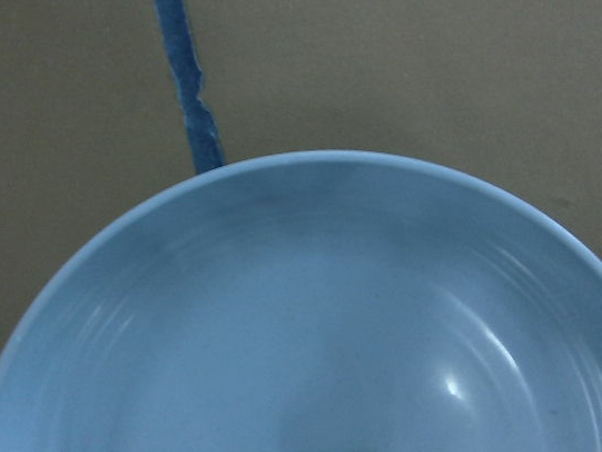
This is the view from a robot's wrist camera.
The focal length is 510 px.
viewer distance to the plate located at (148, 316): 15.4 cm.
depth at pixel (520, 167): 16.3 cm.
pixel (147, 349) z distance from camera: 15.6 cm.
